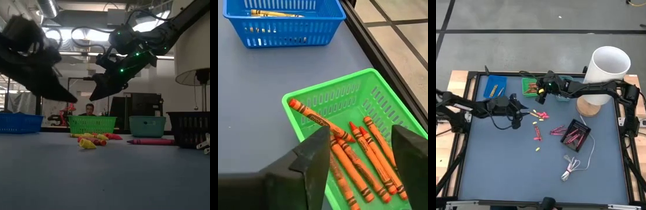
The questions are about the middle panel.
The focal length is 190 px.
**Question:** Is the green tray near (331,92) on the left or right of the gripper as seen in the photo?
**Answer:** Left

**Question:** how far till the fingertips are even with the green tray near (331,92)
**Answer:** Around 9.9 cm

